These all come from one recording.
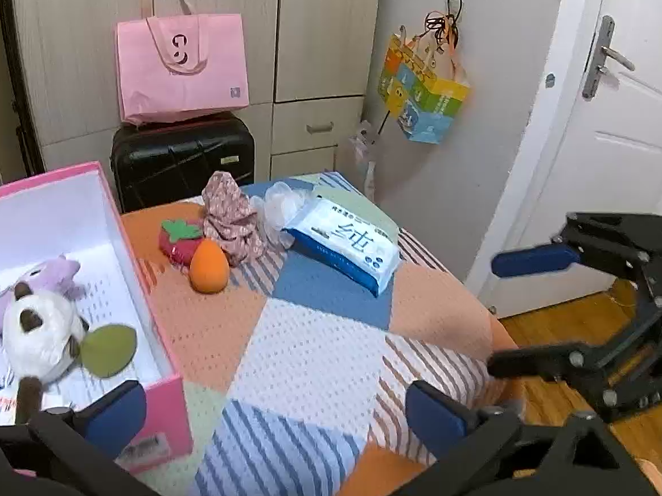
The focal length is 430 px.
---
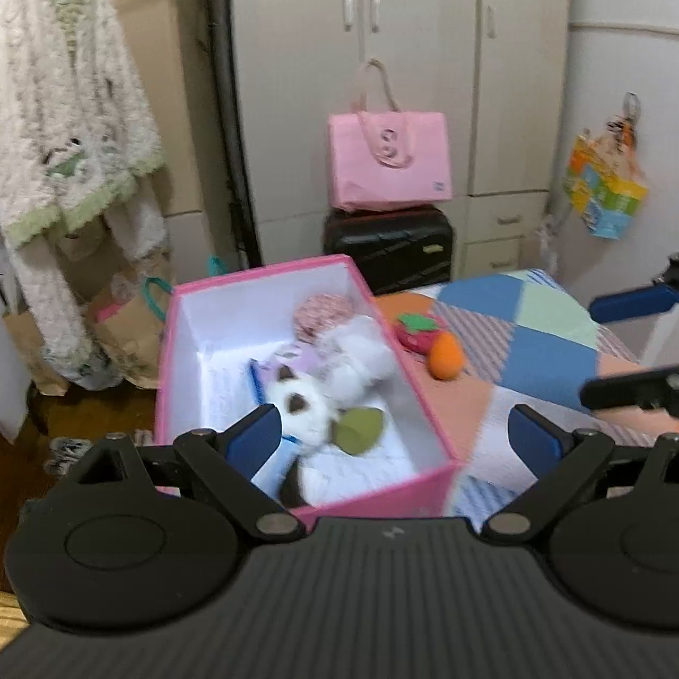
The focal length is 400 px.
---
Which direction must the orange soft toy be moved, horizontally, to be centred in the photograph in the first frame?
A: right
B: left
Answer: A
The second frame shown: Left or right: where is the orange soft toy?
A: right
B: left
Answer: A
